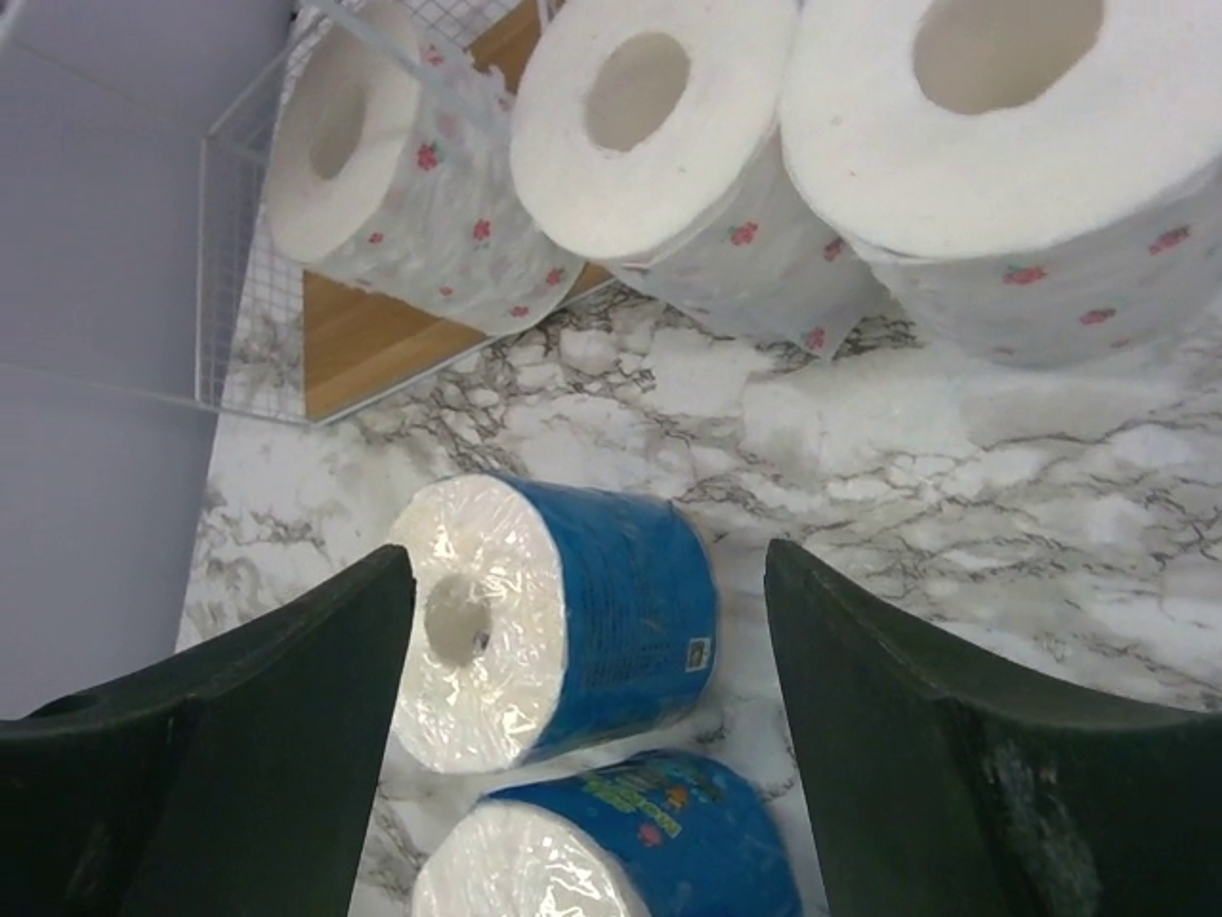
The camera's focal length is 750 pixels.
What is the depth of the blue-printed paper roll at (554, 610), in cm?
26.1
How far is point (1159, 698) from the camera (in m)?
0.229
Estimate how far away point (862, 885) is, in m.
0.094
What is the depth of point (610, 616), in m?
0.258
